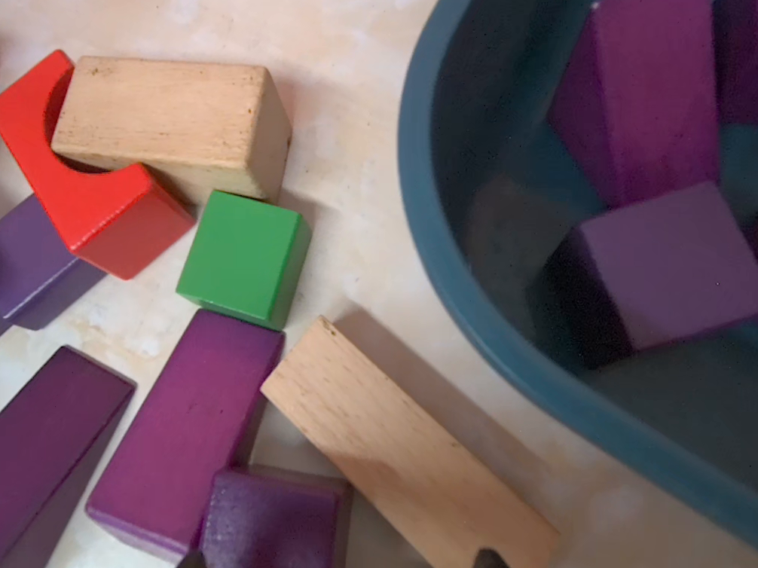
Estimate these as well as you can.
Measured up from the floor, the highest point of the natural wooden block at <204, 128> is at 3 centimetres.
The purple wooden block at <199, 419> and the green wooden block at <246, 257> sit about 4 centimetres from each other.
